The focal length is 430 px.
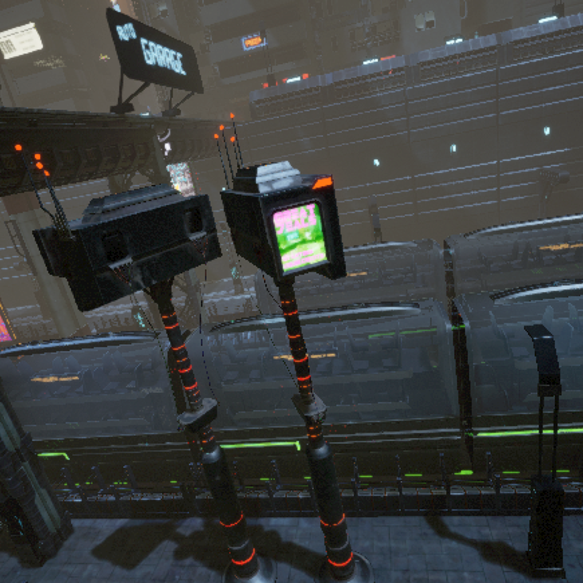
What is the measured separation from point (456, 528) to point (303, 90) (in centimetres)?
3003

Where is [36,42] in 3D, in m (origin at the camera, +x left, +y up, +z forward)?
(25.87, 25.18, 44.40)

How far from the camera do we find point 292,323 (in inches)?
309

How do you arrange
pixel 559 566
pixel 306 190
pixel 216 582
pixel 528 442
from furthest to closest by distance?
pixel 528 442 > pixel 216 582 > pixel 559 566 > pixel 306 190

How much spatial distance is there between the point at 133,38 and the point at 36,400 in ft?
42.5

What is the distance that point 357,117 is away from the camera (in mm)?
31840

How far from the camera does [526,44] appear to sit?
2922 cm

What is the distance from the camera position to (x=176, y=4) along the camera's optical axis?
138ft

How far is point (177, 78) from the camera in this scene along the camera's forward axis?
18.7 meters

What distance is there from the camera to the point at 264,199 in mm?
5929

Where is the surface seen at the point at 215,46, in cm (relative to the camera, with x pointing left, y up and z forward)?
(708, 2255, 4054)

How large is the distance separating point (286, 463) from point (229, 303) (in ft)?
62.3

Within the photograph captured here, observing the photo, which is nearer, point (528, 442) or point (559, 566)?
point (559, 566)

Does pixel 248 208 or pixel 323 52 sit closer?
pixel 248 208

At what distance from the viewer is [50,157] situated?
13.9 meters

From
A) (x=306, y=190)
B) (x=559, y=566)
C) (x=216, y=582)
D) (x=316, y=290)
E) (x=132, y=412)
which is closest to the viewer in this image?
(x=306, y=190)

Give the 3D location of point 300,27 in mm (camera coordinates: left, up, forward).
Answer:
(-810, 23244, 38942)

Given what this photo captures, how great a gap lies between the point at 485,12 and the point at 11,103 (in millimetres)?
43733

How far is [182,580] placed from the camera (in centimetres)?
1079

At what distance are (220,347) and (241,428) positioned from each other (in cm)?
1070

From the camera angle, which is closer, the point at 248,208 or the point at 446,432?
the point at 248,208

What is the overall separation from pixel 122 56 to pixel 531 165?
28.2 meters

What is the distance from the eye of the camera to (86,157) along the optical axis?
15723 millimetres
